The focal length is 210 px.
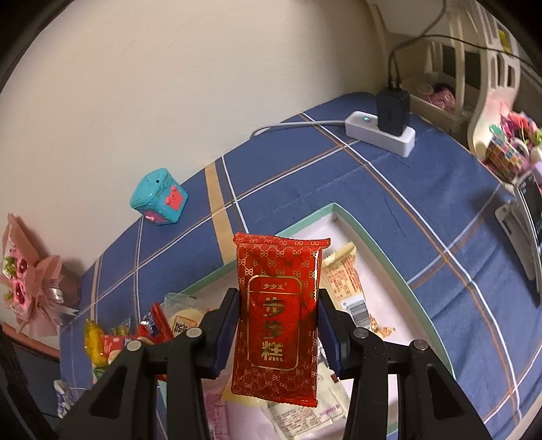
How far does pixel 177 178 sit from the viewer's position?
41.3 centimetres

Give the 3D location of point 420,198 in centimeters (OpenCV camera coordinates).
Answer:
(18.6, -5.0, 21.4)

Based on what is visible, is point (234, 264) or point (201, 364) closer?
point (201, 364)

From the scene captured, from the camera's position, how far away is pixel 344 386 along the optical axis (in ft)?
0.494

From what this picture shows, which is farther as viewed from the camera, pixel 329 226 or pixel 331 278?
pixel 329 226

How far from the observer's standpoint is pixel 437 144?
24.0 cm

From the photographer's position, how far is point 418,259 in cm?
18.3

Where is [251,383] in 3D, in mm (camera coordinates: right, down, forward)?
(-13, 81, 94)

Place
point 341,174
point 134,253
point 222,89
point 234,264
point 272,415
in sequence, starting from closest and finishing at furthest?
1. point 272,415
2. point 234,264
3. point 341,174
4. point 222,89
5. point 134,253

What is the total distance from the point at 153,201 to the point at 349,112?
0.408m

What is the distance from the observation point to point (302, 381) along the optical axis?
0.092 metres

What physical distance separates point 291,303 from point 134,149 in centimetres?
42.4

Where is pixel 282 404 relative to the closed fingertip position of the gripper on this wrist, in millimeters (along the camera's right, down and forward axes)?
(7, 117, 16)

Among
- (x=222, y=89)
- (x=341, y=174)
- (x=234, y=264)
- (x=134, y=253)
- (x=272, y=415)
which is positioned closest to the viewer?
(x=272, y=415)

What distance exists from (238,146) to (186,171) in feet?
0.414

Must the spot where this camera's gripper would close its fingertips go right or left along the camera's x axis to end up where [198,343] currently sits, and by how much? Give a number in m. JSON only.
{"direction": "left", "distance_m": 0.031}

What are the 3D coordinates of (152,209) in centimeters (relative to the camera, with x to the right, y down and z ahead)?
(-21.3, -4.9, 31.7)

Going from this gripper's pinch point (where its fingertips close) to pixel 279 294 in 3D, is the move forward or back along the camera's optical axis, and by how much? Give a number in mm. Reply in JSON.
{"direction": "back", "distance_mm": 25}

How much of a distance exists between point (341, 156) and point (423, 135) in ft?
0.547

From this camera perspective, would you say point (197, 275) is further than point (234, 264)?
Yes

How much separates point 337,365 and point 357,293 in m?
0.100

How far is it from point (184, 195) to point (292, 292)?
1.131ft

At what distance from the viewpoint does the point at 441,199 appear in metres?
0.201

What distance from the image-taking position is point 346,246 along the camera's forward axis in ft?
0.628

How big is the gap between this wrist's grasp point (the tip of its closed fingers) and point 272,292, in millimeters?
26

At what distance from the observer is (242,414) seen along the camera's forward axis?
16.4cm

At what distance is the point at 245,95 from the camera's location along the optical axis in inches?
13.27
